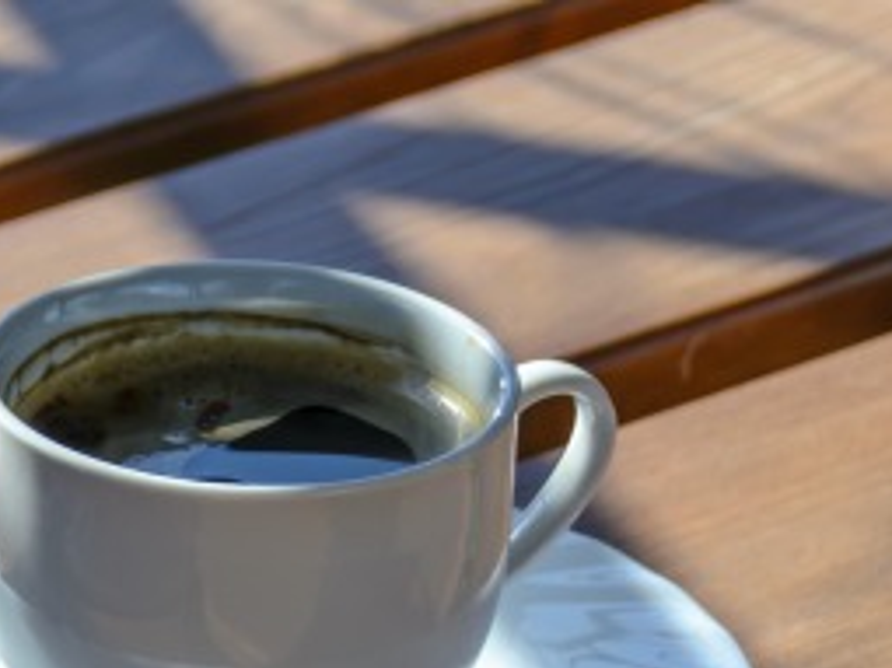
**Camera-to-white ceramic cup near (260, 575) range (cm)?**
The camera is separated from the white ceramic cup near (260, 575) by 76.9 cm.

